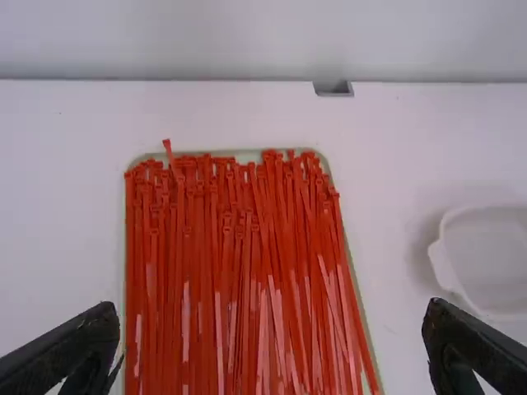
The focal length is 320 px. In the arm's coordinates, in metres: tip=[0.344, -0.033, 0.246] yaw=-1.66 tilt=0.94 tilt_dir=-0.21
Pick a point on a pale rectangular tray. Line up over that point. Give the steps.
Pale rectangular tray: at (356, 280)
Spot straight below the gripper: (231, 351)
Gap right in the picture ~ 0.146 m
Gap up in the picture ~ 0.077 m
Picture right, in the arm's axes = (cos(yaw), sin(yaw)) = (cos(-1.66), sin(-1.66)) = (-0.089, -0.996)
Picture up, in the arm's axes = (-sin(yaw), cos(yaw)) = (0.996, -0.089)
Move = gap right * picture right + gap up * picture up = 0.146 * (-0.089, -0.996) + 0.077 * (0.996, -0.089) = (0.064, -0.152) m
Target = tip + move = (0.344, -0.033) + (0.064, -0.152) = (0.408, -0.185) m
Length of the move = sqrt(0.064**2 + (-0.152)**2) = 0.165 m
Lined up already (within 0.02 m)? 0.165 >= 0.02, so no
